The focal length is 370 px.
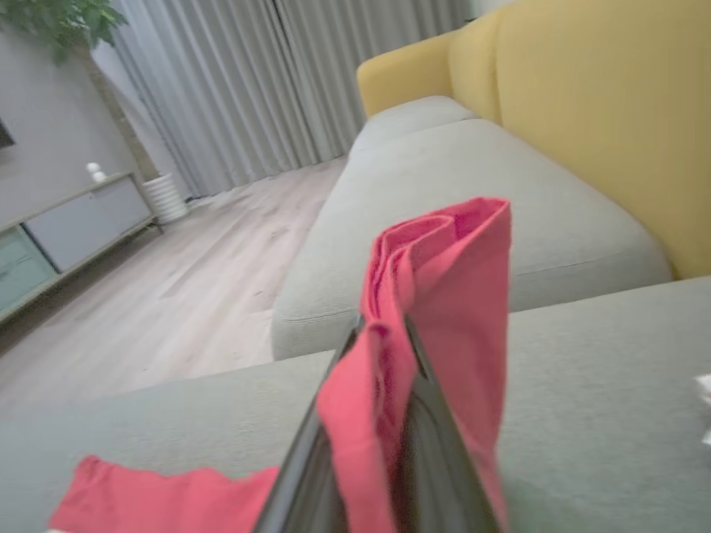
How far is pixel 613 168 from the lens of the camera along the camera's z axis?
0.56 m

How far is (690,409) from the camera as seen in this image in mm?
192

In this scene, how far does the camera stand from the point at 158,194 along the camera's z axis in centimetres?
302.4

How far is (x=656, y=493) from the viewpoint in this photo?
0.16 metres

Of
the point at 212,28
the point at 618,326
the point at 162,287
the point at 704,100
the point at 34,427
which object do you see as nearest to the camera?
the point at 618,326

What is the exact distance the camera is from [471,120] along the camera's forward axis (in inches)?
51.41

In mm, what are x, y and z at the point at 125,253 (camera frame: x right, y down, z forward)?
(-1653, -90, 2702)

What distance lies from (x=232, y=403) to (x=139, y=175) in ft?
10.73

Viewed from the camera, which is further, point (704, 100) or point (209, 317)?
point (209, 317)

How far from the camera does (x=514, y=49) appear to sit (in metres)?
1.04

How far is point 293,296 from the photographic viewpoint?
0.55 meters

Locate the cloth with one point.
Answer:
(433, 267)

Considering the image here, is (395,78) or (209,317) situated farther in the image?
(395,78)

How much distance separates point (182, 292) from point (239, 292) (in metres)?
0.37

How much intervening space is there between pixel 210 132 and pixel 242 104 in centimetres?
41.7

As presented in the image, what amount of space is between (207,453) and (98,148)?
11.101ft

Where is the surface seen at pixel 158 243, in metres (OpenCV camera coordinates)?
(-1.400, -0.162, 2.683)

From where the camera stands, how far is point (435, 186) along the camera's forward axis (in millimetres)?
713
